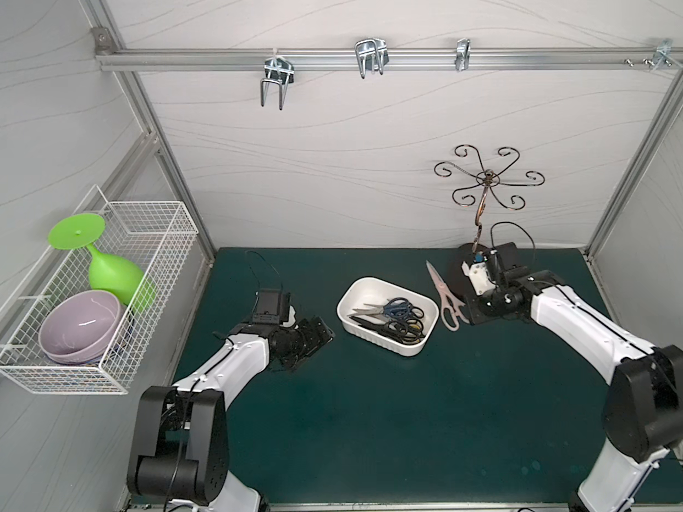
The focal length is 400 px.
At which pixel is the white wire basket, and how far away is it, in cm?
(109, 283), 64.7 cm
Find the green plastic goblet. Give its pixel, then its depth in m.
(127, 282), 0.641 m
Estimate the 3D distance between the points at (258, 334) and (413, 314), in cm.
49.9
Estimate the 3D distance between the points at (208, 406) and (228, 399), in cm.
2.8
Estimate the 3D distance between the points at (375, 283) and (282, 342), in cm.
42.0
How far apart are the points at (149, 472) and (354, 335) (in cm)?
61.8
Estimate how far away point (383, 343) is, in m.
0.991
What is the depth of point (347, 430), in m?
0.902
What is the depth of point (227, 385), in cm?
51.9
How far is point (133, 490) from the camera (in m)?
0.456
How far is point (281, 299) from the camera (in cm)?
75.8
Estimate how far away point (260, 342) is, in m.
0.639
